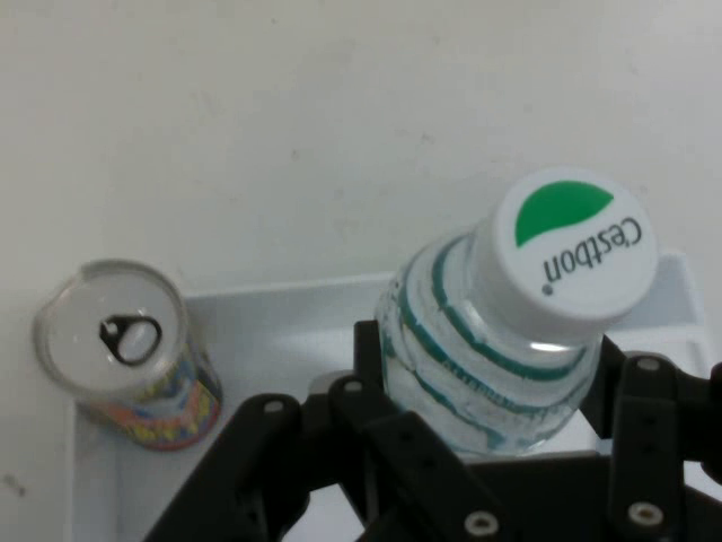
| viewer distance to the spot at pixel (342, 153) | 42 cm |
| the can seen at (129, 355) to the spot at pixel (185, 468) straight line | 13 cm |
